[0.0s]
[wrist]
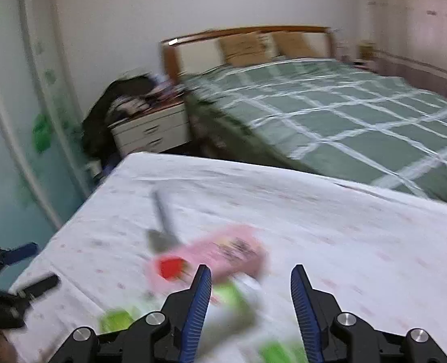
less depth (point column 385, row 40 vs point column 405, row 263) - Point column 405, row 263
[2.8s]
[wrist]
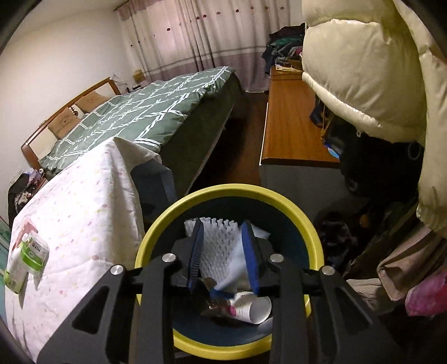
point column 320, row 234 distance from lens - 0.55 m
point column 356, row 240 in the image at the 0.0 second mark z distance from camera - 0.26 m
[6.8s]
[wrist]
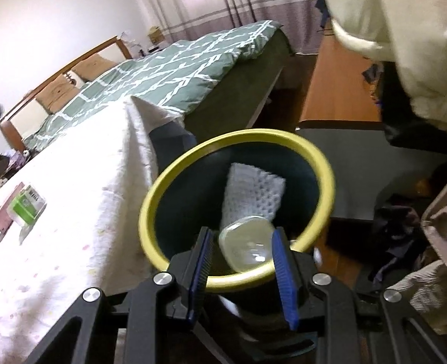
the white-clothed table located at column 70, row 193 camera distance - 0.30 m
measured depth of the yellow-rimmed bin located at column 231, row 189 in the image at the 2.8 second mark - 0.25 m
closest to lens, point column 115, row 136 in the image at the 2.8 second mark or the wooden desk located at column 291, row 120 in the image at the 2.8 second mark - Point column 115, row 136 in the image at the 2.8 second mark
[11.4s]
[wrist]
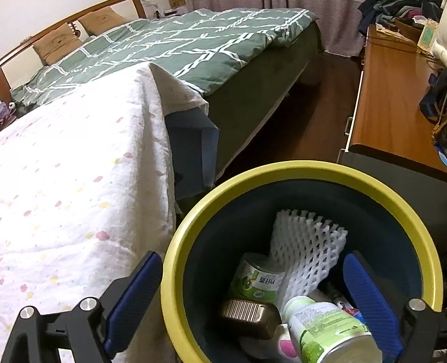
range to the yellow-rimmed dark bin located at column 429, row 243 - 0.15 m
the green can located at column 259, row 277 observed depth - 0.25 m
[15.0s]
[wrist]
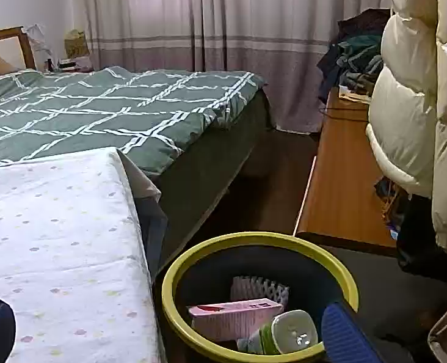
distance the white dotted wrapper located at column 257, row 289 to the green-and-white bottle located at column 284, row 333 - 0.17 m
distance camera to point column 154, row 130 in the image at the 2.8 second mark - 0.73 m
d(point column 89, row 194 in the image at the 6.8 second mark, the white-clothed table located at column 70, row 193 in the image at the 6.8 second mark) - 0.06 m
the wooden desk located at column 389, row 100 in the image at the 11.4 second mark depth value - 0.52 m
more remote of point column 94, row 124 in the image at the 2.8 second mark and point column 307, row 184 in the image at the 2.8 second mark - Point column 94, row 124 in the image at the 2.8 second mark
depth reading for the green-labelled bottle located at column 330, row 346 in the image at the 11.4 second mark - 0.11 m
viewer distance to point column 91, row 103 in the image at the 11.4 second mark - 0.30 m
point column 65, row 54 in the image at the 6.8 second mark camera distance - 2.01 m
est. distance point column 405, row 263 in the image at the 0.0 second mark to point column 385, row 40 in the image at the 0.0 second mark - 3.23 m
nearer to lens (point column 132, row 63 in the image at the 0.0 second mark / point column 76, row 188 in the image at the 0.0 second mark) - Point column 76, row 188 in the image at the 0.0 second mark
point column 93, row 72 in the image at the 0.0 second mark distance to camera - 1.84 m
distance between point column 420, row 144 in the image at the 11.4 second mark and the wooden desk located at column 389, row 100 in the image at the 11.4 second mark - 0.19 m
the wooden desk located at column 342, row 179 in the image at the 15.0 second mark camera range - 1.00 m
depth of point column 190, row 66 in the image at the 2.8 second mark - 2.33 m
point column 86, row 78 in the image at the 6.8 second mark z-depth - 2.17 m
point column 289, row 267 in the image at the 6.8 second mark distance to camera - 0.08 m
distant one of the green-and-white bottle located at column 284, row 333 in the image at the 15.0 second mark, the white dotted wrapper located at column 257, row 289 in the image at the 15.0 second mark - The white dotted wrapper
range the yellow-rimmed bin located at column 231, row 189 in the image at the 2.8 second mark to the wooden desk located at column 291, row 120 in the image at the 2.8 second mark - 0.49 m
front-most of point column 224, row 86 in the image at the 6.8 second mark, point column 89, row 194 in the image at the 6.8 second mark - Point column 89, row 194 in the image at the 6.8 second mark
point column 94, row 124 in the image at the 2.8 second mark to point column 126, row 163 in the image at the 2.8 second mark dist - 1.75 m
